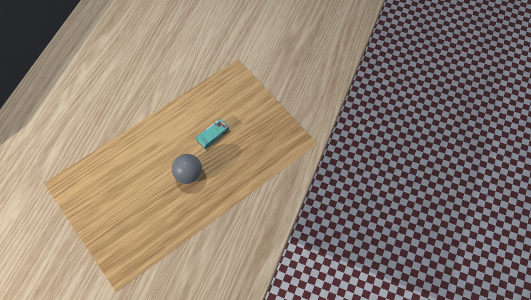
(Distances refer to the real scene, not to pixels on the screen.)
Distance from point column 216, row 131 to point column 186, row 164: 11 centimeters
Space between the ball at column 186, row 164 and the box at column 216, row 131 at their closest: 3 centimeters
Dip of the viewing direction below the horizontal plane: 64°
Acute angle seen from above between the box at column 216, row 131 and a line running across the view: 43°
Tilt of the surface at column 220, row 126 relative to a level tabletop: 0°
